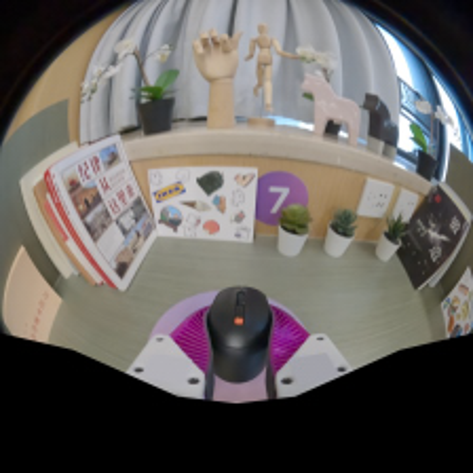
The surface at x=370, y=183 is 0.16 metres above the work surface.
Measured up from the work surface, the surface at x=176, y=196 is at 0.09 metres.
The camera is 0.26 metres above the work surface.
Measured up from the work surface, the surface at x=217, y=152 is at 0.18 metres.
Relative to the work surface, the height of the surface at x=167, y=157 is 0.17 metres.
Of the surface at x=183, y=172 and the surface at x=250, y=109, the surface at x=183, y=172 is lower.
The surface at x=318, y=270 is 0.00 metres above the work surface.
